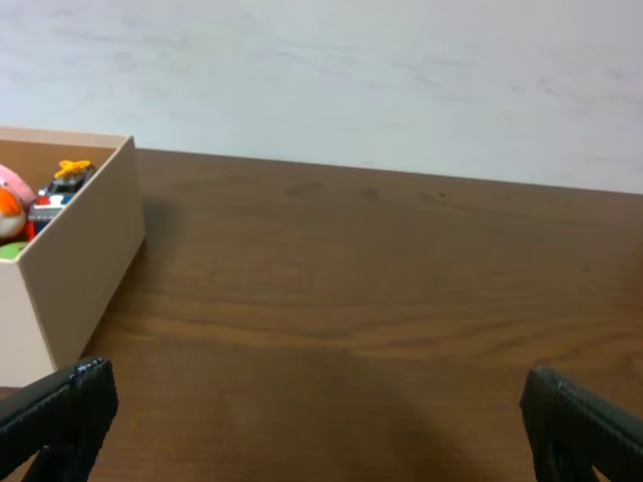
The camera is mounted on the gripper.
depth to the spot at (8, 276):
223 millimeters
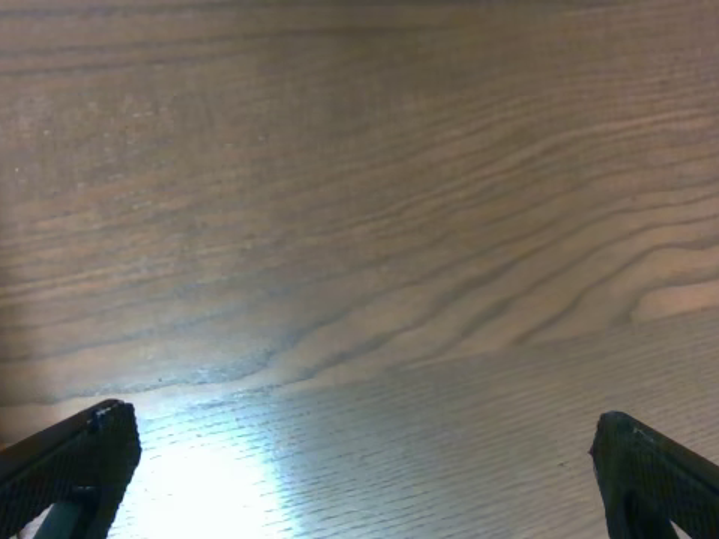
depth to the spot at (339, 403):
284 millimeters
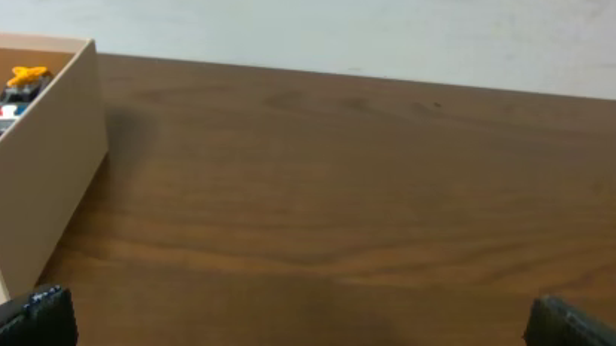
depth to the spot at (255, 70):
600 millimeters
